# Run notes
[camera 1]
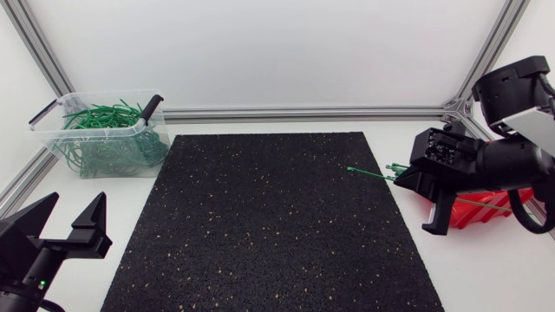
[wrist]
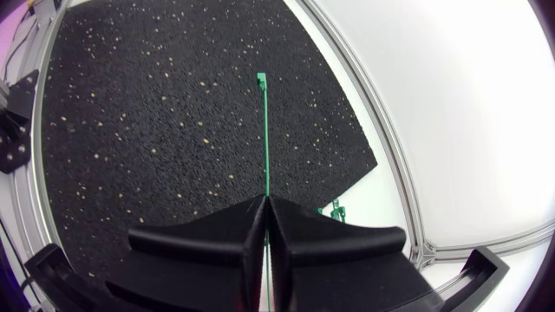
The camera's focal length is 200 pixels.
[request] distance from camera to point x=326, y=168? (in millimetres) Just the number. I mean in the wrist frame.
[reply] 334
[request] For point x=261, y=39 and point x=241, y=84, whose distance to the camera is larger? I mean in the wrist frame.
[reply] point x=261, y=39
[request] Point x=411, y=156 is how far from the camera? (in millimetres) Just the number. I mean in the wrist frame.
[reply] 437
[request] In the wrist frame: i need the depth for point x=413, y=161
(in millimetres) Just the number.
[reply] 436
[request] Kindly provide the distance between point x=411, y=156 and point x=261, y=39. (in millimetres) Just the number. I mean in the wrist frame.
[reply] 476
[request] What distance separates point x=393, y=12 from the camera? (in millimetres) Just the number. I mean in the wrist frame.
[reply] 338
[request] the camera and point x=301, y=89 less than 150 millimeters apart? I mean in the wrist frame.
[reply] no
